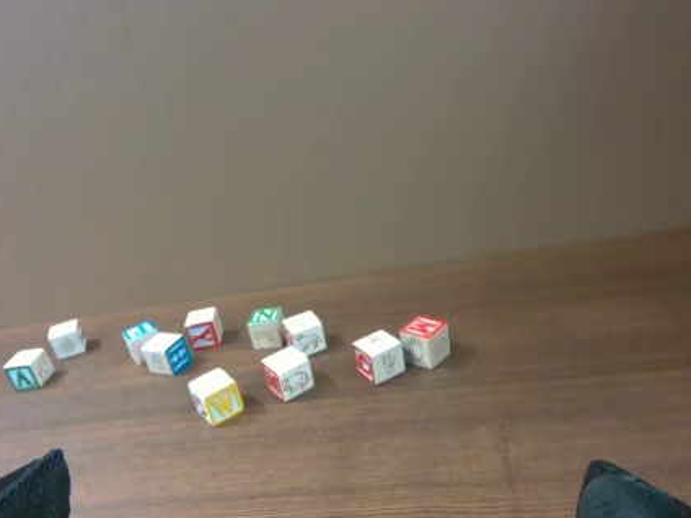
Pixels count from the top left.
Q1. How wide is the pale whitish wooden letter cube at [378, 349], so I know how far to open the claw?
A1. Approx. 4.1 cm

